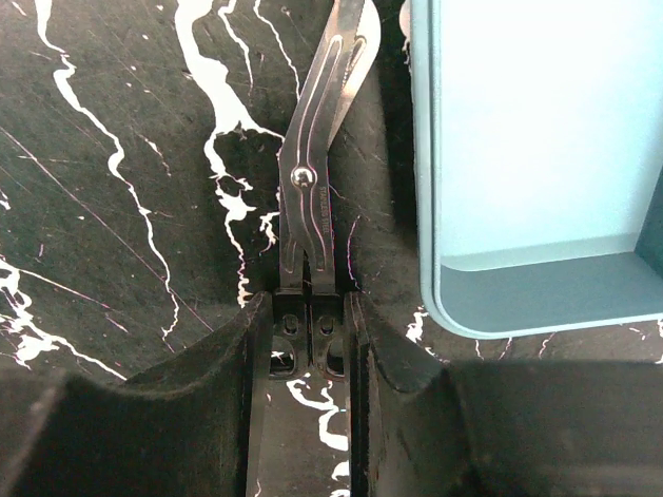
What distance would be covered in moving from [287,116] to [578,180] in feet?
0.295

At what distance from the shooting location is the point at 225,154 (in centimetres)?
12.0

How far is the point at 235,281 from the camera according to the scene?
147mm

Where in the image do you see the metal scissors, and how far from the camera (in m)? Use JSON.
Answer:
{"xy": [311, 196], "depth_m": 0.125}

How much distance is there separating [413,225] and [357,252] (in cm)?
2.1

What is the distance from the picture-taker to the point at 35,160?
4.72 inches

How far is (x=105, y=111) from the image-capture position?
112 millimetres

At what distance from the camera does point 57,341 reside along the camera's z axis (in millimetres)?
163

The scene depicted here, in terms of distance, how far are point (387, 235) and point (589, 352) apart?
107 millimetres

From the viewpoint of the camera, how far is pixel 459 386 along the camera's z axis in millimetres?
35

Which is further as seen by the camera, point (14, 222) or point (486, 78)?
point (14, 222)

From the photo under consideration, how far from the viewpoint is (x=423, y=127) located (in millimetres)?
92

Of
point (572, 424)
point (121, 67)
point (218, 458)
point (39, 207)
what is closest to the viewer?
point (572, 424)

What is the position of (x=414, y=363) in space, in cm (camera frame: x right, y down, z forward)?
(1.6, 2.2, 8.0)

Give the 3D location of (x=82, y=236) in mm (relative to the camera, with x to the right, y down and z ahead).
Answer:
(-81, -4, 135)

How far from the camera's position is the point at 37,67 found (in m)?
0.106

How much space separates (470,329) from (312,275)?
0.172 feet

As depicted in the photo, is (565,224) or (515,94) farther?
(565,224)
